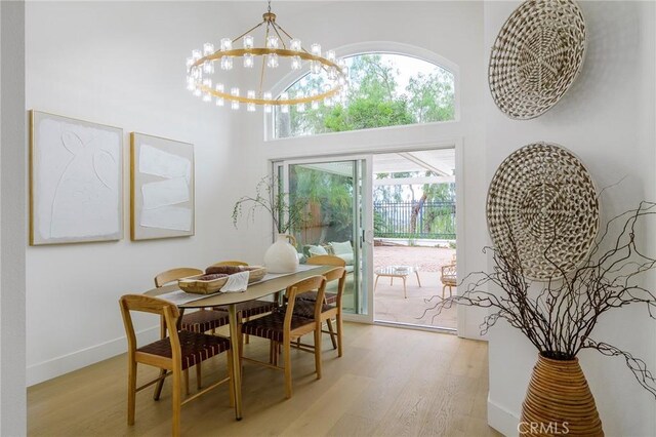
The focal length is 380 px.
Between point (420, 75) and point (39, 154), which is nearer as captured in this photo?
point (39, 154)

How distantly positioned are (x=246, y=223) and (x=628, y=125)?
13.7 feet

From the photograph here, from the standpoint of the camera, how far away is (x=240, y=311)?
291 cm

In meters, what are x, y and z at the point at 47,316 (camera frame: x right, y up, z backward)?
(-2.16, -0.75, -2.90)

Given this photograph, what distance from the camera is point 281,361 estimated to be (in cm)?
325

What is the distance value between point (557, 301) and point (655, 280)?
1.46 feet

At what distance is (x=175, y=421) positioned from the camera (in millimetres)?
2082

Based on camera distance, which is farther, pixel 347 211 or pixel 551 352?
pixel 347 211

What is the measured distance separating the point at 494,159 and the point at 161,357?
87.7 inches

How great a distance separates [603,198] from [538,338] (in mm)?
683

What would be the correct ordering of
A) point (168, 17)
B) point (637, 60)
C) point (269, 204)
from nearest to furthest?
1. point (637, 60)
2. point (168, 17)
3. point (269, 204)

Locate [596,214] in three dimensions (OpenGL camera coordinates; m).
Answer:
(1.14, 0.02, -1.60)

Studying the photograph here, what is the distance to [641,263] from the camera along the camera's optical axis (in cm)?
156

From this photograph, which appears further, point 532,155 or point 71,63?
point 71,63

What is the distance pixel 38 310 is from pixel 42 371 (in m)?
0.47

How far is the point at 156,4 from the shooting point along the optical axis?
12.5 feet

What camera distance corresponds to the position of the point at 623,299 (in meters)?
1.60

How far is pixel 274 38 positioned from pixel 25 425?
2.32 m

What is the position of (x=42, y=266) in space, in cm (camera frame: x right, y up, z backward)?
(-217, -36, -287)

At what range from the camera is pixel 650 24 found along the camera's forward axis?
1500mm

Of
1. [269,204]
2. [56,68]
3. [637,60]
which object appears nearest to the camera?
[637,60]

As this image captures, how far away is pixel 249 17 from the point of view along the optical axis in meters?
4.86

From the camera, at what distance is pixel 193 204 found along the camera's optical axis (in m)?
4.24
